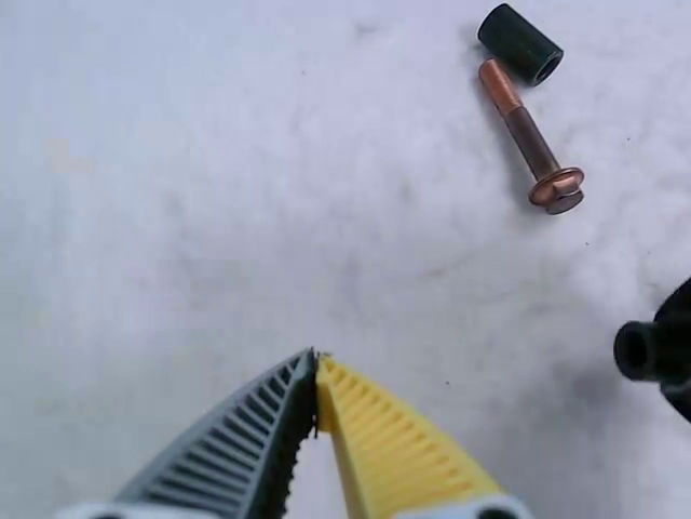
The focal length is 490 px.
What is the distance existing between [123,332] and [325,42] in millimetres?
147

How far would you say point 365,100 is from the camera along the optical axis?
20.4 centimetres

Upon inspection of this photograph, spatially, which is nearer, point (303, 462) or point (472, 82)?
point (303, 462)

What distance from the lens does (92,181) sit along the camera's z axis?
0.630 feet

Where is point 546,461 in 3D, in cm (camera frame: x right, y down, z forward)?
(6.4, 6.4, 15.7)

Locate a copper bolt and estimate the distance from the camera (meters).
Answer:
(531, 134), 0.191 meters

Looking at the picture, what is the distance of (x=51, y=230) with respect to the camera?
0.184 meters

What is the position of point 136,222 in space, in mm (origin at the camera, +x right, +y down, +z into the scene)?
(-80, -15, 185)

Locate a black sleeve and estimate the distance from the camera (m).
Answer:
(518, 44), 0.203 m

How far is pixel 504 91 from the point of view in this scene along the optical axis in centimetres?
20.0

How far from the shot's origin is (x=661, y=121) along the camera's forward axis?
19.9 cm

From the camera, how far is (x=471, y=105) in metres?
0.204

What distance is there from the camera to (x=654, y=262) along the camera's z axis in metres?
0.181

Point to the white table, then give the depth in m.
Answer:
(195, 195), 0.190 m

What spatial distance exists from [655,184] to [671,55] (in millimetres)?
64

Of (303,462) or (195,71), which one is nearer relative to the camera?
(303,462)

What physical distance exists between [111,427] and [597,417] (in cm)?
16.0

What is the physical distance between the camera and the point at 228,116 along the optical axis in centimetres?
20.3

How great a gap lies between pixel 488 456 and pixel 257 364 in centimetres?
8.2
